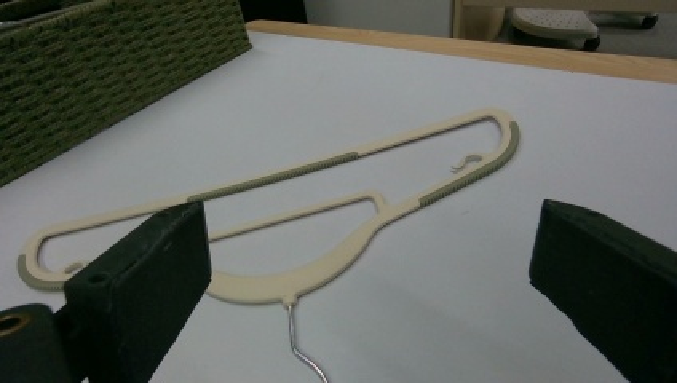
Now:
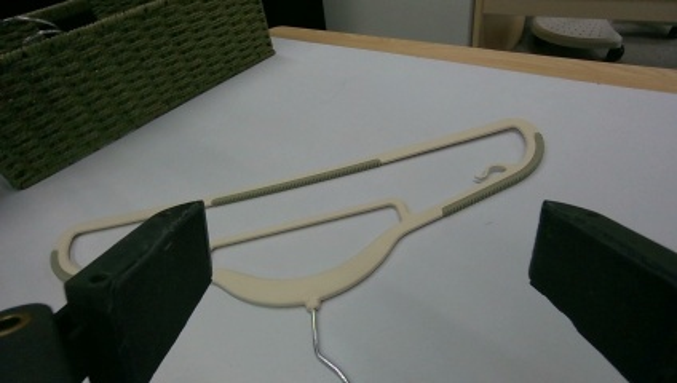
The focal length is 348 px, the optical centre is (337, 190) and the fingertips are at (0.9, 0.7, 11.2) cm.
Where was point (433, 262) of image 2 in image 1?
[411, 253]
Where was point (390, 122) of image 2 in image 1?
[367, 114]
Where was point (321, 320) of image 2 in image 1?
[298, 316]
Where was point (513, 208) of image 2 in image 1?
[489, 197]
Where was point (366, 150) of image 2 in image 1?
[343, 143]
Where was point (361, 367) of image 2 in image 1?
[339, 362]
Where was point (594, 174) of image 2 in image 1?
[568, 161]
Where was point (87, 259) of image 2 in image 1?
[58, 262]
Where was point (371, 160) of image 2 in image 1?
[348, 153]
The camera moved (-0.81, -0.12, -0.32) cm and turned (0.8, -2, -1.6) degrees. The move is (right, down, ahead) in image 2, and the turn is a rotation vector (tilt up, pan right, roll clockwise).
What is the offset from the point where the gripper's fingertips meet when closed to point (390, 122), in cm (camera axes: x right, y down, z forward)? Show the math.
Same point in image 1: (367, 114)
Lens distortion: small
With the camera's turn undone = (367, 114) rotated by (-0.8, 2, 1.6) degrees = (381, 120)
Shift in x = 381 − 390 = -9 px, too small to triangulate
Depth by eye ≈ 34.5 cm
Right of the camera = (x − centre x) × depth / focal length = (390 − 337) × 34.5 / 348 = 5.3 cm
Down from the camera = (y − centre y) × depth / focal length = (122 − 190) × 34.5 / 348 = -6.7 cm
From the fingertips = (right, down, depth) − fingertips = (5.3, -6.7, 34.5) − (0.9, 0.7, 11.2) = (4.4, -7.4, 23.3) cm
Between the fingers? no
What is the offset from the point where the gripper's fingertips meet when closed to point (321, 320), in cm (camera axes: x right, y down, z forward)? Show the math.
Same point in image 1: (298, 316)
Lens distortion: small
With the camera's turn undone = (298, 316) rotated by (-0.8, 2, 1.6) degrees = (307, 320)
Shift in x = 307 − 321 = -14 px
Pixels from centre = 307 − 337 = -30 px
Depth = (focal length × move right − pixels from centre × move ahead) / shift = (348 × (-0.81) − (-30) × (-0.32)) / (-14) = (-281.88 − 9.6) / (-14) = -291.48 / (-14) = 20.8 cm
Right of the camera = (x − centre x) × depth / focal length = (321 − 337) × 20.8 / 348 = -1.0 cm
Down from the camera = (y − centre y) × depth / focal length = (320 − 190) × 20.8 / 348 = 7.8 cm
From the fingertips = (right, down, depth) − fingertips = (-1.0, 7.8, 20.8) − (0.9, 0.7, 11.2) = (-1.9, 7.1, 9.6) cm
Between the fingers? no
